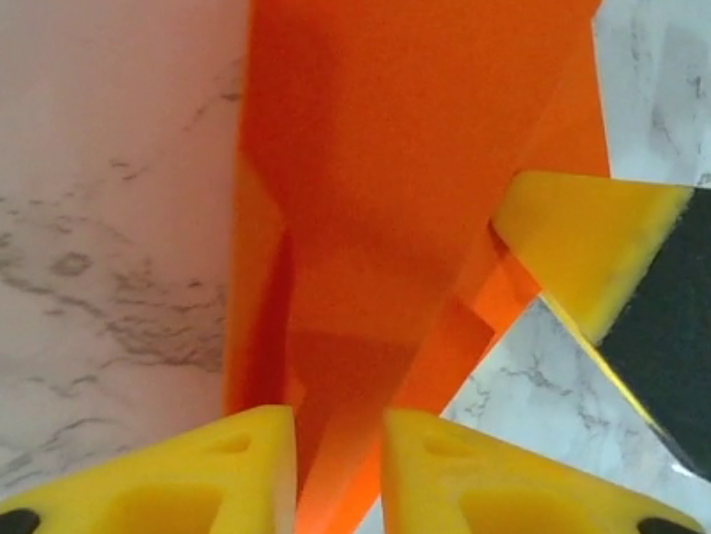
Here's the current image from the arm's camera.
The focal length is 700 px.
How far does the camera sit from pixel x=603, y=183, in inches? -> It's roughly 5.5 in from the lens.
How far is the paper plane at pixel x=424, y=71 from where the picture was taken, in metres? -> It's about 0.122 m away.
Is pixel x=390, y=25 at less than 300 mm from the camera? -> Yes
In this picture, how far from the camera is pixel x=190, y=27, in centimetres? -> Roughly 11.1 cm.
